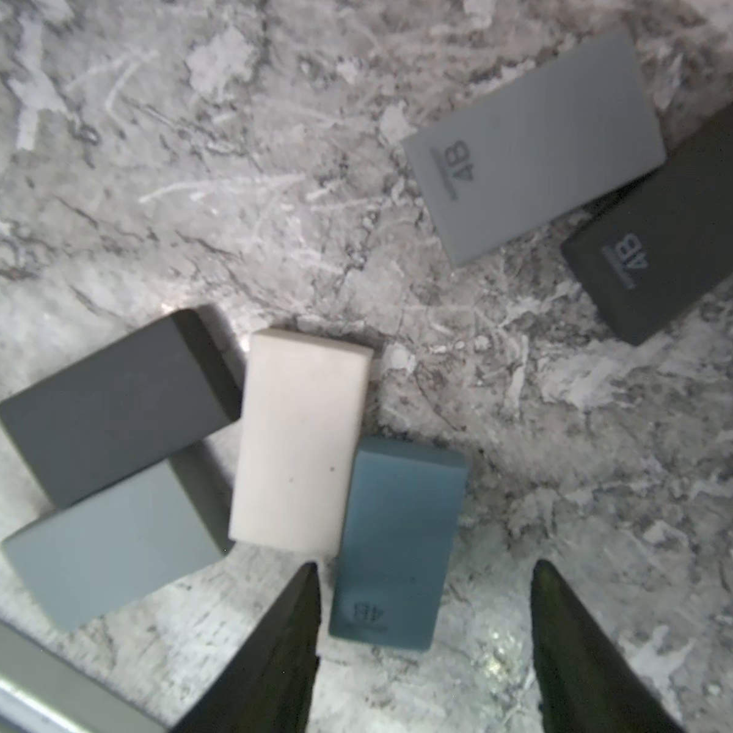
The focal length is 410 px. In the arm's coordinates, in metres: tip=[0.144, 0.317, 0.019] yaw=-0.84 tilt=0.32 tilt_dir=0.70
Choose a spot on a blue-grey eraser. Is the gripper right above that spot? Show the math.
Blue-grey eraser: pixel (407, 492)
Spot straight below the gripper: (430, 591)
Error right in the picture ~ -0.005 m
Error up in the picture ~ 0.022 m
Picture right, in the arm's axes = (cos(yaw), sin(yaw)) = (cos(-0.84), sin(-0.84)) = (0.667, -0.745)
Picture up, in the arm's axes = (-sin(yaw), cos(yaw)) = (0.745, 0.667)
Move = error right * picture right + error up * picture up = -0.005 * (0.667, -0.745) + 0.022 * (0.745, 0.667) = (0.013, 0.018) m
Goal = tip + move = (0.144, 0.317) + (0.013, 0.018) = (0.157, 0.335) m
Distance to move = sqrt(0.013**2 + 0.018**2) = 0.022 m
Lined up (within 0.02 m)? 0.022 >= 0.02, so no
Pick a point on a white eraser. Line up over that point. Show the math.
White eraser: pixel (305, 372)
Spot straight below the gripper: (430, 591)
Error right in the picture ~ -0.027 m
Error up in the picture ~ 0.047 m
Picture right, in the arm's axes = (cos(yaw), sin(yaw)) = (cos(-0.84), sin(-0.84)) = (0.667, -0.745)
Picture up, in the arm's axes = (-sin(yaw), cos(yaw)) = (0.745, 0.667)
Move = error right * picture right + error up * picture up = -0.027 * (0.667, -0.745) + 0.047 * (0.745, 0.667) = (0.017, 0.051) m
Goal = tip + move = (0.144, 0.317) + (0.017, 0.051) = (0.161, 0.368) m
Distance to move = sqrt(0.017**2 + 0.051**2) = 0.054 m
Lined up to begin with (within 0.02 m)? 0.054 >= 0.02, so no
